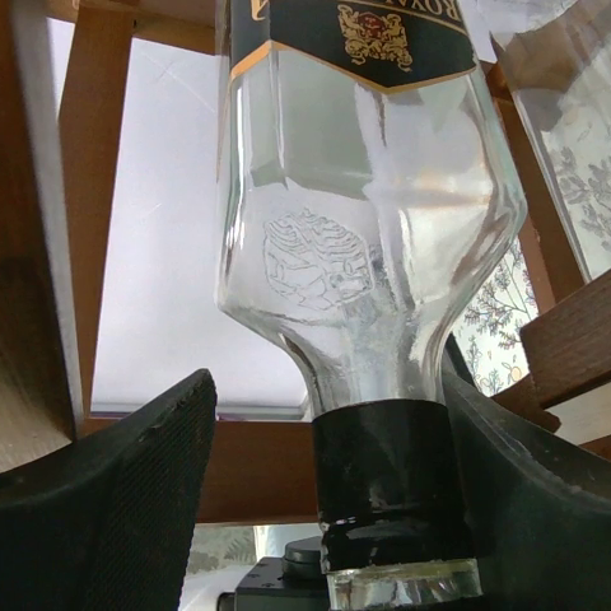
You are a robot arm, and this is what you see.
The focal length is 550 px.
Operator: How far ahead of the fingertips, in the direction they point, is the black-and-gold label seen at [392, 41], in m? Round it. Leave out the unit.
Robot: 0.04
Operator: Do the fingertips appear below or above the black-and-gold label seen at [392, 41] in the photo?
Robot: Below
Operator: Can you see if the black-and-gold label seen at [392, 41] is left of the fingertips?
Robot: No
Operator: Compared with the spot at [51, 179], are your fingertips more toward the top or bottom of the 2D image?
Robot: Bottom
